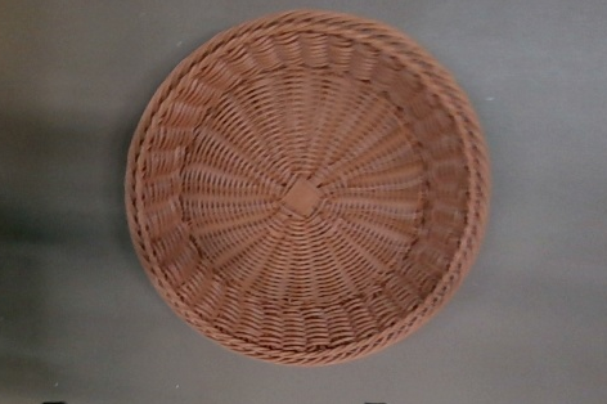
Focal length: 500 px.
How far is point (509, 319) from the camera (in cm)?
48.2
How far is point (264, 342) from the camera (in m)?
0.455
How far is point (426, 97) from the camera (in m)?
0.381
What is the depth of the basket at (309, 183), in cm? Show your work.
Actual size ~ 28.9 cm
Edge pixels: (127, 168), (486, 208)
Size in pixels = sqrt((486 - 127)**2 + (208 - 168)**2) = 361 px
Depth = focal length * actual size / size in pixels = 500 * 28.9 / 361 = 40.0 cm
